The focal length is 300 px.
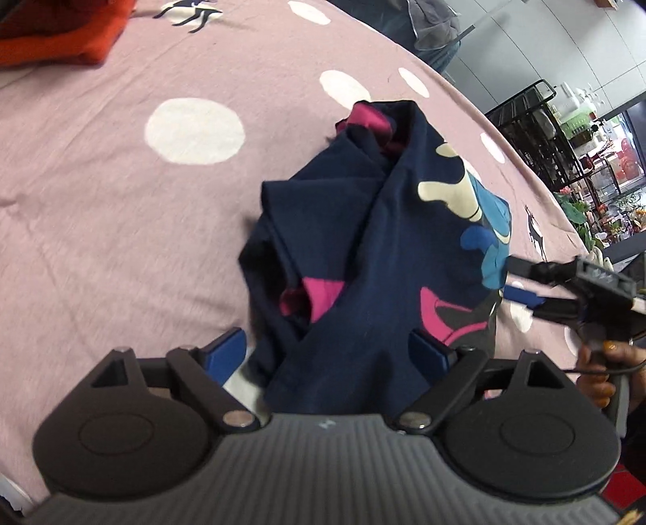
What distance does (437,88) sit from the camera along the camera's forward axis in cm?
47.8

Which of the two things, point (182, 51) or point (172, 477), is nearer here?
point (172, 477)

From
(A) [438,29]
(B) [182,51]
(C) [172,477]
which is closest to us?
(C) [172,477]

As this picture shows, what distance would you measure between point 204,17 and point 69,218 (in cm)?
25.4

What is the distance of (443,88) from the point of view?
0.49m

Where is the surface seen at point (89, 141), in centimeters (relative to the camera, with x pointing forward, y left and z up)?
(13.2, 14.5, 7.3)

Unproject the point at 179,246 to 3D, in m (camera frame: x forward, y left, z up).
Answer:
(0.149, 0.079, 0.008)

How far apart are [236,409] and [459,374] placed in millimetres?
63

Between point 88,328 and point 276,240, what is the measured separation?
0.11 m

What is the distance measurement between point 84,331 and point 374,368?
0.15 metres

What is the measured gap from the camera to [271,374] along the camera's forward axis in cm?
13.9

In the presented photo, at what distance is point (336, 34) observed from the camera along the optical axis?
348 mm

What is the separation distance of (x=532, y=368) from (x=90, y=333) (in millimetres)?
183

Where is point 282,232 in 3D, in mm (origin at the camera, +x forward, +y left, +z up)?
(161, 23, 15)

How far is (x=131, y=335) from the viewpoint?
0.394ft

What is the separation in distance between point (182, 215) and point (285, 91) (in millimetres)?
163

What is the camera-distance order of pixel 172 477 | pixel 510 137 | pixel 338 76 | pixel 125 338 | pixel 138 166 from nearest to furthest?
pixel 172 477, pixel 125 338, pixel 138 166, pixel 338 76, pixel 510 137

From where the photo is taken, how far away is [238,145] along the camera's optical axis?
0.20 m

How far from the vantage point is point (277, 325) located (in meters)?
0.15

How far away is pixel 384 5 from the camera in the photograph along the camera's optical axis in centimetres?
62.4

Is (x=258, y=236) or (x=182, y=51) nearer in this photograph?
(x=258, y=236)

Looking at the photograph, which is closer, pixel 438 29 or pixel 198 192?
pixel 198 192

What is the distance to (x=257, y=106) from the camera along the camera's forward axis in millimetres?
218
